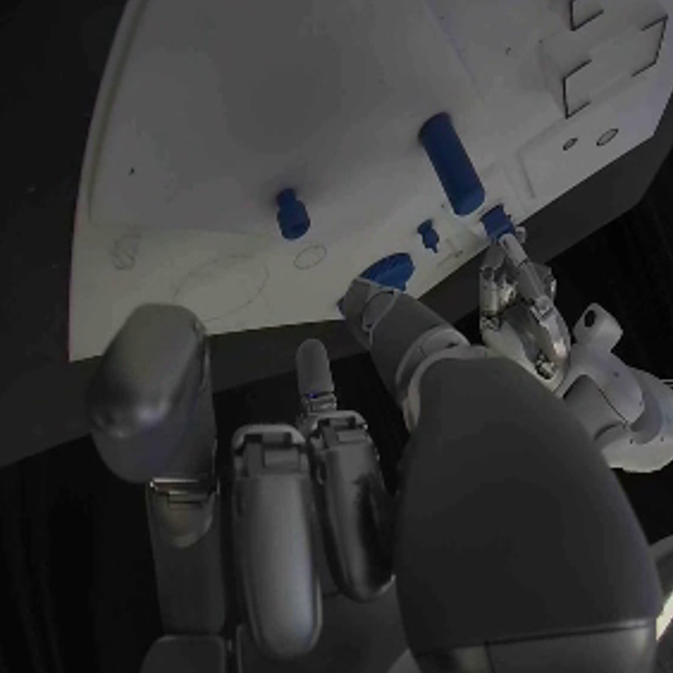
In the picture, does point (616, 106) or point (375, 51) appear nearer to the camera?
point (375, 51)

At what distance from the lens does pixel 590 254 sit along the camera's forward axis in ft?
3.348

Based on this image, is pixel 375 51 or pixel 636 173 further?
pixel 636 173

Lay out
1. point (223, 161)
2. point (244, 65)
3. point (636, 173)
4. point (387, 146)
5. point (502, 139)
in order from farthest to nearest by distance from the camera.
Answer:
1. point (636, 173)
2. point (502, 139)
3. point (387, 146)
4. point (223, 161)
5. point (244, 65)

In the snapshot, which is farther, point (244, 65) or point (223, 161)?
point (223, 161)

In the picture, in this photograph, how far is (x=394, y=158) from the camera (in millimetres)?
146

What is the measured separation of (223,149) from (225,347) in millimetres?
200

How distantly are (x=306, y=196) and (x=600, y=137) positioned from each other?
0.250 metres

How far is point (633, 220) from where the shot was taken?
35.07 inches

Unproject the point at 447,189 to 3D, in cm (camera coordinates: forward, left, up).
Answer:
(13.0, -4.6, 5.2)

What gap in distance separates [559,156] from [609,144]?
2.93 inches

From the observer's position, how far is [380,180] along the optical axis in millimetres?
157

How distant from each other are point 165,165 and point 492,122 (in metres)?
0.169

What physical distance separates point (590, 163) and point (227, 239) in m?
0.324

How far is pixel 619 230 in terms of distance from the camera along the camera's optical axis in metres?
0.939

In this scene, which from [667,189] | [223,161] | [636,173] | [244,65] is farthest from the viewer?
[667,189]

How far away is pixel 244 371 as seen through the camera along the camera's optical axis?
1.197 feet

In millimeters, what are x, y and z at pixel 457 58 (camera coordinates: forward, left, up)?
(104, -42, 89)

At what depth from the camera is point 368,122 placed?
0.396 ft

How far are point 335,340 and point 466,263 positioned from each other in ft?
0.619

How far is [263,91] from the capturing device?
92 mm

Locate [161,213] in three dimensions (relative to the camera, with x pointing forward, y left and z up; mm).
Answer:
(111, 66, 38)

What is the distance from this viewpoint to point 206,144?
0.098 metres
